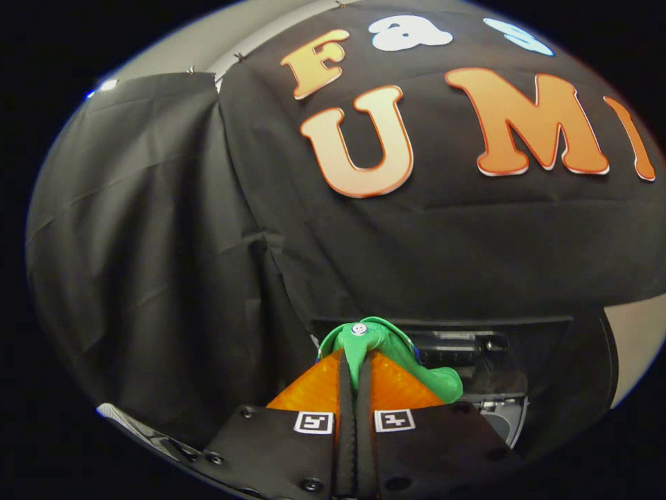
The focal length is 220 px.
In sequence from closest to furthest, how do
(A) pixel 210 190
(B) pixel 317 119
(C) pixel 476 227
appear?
1. (C) pixel 476 227
2. (B) pixel 317 119
3. (A) pixel 210 190

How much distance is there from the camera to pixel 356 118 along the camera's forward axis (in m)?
0.479

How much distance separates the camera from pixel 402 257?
0.590m

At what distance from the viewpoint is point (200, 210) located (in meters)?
0.612

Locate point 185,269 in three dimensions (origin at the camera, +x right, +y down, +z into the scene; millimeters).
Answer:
(-442, 64, 556)

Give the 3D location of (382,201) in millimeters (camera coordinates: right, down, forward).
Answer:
(125, -143, 553)

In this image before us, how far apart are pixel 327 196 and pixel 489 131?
1.589 ft

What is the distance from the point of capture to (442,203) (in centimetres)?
46.7

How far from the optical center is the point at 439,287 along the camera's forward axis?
0.556 meters

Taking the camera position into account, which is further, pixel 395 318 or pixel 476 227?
pixel 395 318

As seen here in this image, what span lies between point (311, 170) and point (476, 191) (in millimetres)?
463

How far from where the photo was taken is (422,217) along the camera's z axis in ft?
1.680

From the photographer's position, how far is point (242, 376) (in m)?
0.600

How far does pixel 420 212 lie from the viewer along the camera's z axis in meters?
0.510

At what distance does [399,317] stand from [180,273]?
2.301 feet

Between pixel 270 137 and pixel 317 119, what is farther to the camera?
pixel 270 137

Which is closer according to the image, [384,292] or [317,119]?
[317,119]

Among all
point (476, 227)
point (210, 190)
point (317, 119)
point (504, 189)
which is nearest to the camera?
point (504, 189)

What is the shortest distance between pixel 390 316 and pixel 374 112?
69.9 centimetres

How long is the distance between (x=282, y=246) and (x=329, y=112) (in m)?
0.506

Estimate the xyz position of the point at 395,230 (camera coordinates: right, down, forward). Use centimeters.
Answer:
(16.2, -6.0, 56.8)

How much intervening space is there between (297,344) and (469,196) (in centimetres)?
77.8

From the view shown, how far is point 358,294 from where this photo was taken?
739 mm
